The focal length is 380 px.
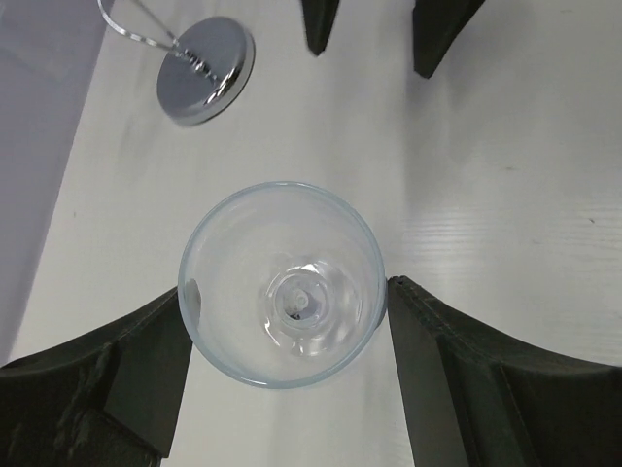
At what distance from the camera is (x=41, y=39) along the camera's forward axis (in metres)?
0.57

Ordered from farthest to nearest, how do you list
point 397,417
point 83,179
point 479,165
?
point 83,179, point 479,165, point 397,417

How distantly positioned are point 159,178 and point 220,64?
0.16 m

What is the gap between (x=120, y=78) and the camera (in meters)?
0.59

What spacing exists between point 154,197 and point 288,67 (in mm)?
229

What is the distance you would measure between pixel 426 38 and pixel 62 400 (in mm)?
277

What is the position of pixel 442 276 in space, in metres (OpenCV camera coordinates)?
(0.101, 0.030, 0.296)

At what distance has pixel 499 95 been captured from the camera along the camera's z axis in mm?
315

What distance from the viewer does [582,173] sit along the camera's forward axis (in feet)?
0.89

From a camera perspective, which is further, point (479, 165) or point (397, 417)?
point (479, 165)

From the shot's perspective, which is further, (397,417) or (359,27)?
(359,27)

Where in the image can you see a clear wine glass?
(283, 243)

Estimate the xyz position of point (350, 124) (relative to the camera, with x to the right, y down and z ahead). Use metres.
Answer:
(0.036, -0.112, 0.373)

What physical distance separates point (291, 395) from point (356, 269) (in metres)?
0.21

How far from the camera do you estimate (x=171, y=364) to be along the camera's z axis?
0.12 metres

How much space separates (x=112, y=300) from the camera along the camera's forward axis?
462mm

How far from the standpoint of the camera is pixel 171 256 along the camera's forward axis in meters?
0.44

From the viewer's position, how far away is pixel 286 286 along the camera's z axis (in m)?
0.16
